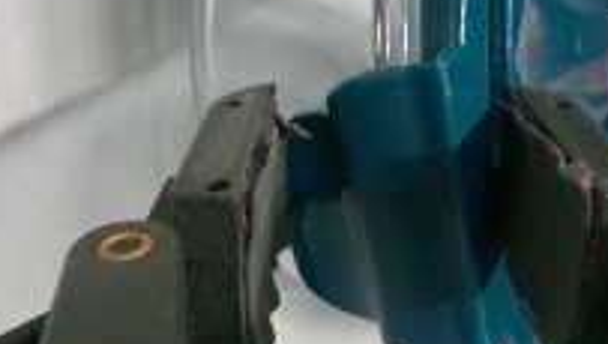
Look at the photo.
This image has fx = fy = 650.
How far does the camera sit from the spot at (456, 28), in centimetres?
From the viewpoint of this photo, the spot at (456, 28) is 9.2 cm away.

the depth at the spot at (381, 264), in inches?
From the lens, the spot at (381, 264) is about 3.8 in away.

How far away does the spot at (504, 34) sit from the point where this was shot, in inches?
From the lens, the spot at (504, 34) is about 4.0 in away.

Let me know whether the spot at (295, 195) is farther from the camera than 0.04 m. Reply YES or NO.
YES

